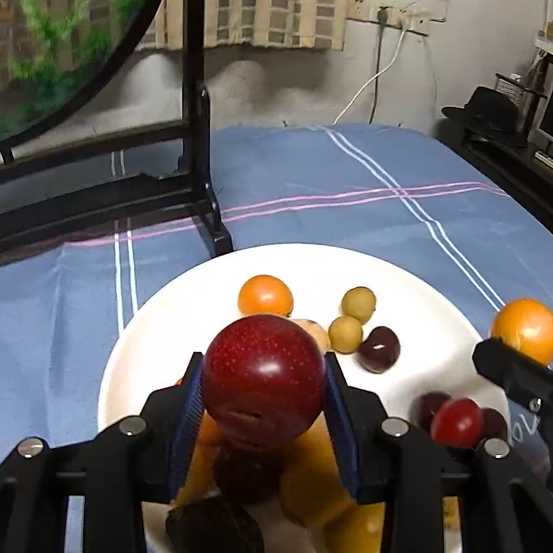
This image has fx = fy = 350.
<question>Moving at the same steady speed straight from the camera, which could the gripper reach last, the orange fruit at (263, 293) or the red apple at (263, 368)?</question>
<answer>The orange fruit</answer>
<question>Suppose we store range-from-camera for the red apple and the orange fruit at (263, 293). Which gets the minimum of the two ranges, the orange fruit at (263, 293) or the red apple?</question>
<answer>The red apple</answer>
